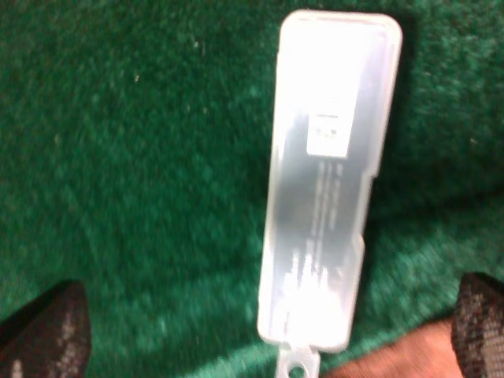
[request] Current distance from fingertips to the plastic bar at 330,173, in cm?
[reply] 5.8 cm
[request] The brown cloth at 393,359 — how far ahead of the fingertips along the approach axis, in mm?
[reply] 53 mm
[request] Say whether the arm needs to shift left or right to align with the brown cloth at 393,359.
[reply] Right
